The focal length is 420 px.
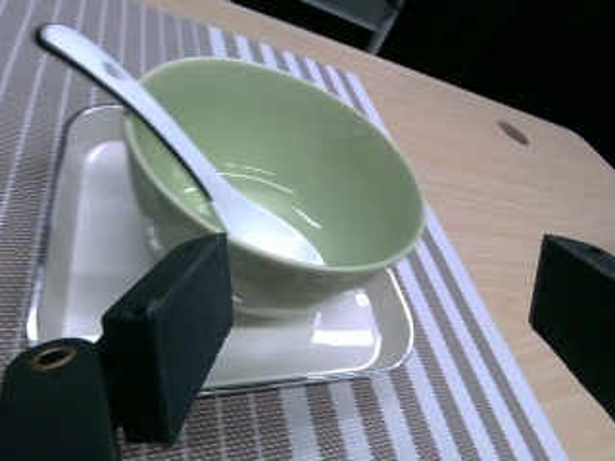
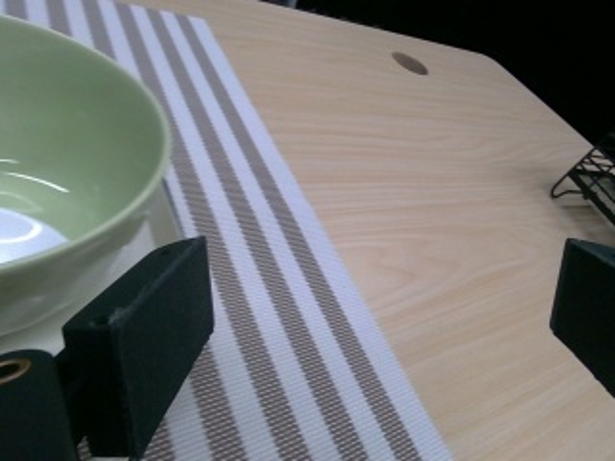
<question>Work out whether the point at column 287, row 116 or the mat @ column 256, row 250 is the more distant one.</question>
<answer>the point at column 287, row 116</answer>
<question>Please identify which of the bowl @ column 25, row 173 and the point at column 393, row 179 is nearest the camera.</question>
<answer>The bowl @ column 25, row 173, it seems.</answer>
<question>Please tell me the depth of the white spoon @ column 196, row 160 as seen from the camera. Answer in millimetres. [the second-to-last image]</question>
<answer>About 155 millimeters.</answer>
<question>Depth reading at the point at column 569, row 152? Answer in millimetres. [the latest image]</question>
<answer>I'd say 487 millimeters.</answer>
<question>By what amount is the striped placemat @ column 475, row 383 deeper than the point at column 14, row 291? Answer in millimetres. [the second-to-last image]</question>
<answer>Around 55 millimeters, I think.</answer>
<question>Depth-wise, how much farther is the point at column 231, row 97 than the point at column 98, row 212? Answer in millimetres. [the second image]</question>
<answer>That's about 126 millimeters.</answer>
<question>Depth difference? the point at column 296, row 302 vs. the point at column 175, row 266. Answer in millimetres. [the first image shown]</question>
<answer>The gap is 73 millimeters.</answer>
